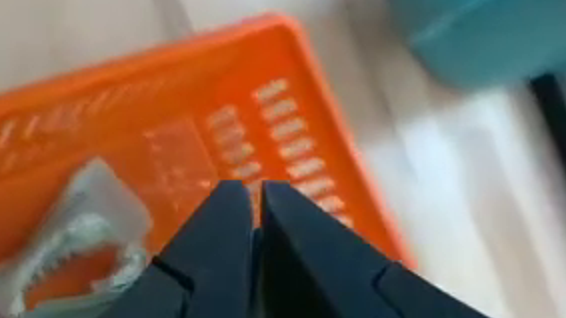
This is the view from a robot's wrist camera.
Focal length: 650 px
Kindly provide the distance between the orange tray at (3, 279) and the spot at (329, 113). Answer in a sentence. Measured point to point, the orange tray at (3, 279) and the spot at (329, 113) are 10.8 cm apart.
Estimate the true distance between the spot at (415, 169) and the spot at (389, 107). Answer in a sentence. The vector from the spot at (415, 169) to the spot at (389, 107) has a length of 3.1 cm.
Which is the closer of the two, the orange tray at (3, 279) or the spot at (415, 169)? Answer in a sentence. Comparing the orange tray at (3, 279) with the spot at (415, 169), the nearer to the camera is the orange tray at (3, 279).
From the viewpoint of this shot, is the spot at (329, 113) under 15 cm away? no
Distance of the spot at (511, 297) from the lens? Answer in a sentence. The spot at (511, 297) sits 33.5 cm from the camera.
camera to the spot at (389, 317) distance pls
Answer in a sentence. From the lens, the spot at (389, 317) is about 6.7 cm away.
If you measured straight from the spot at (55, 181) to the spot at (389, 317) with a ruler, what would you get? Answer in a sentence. Going straight from the spot at (55, 181) to the spot at (389, 317) covers 15.6 cm.
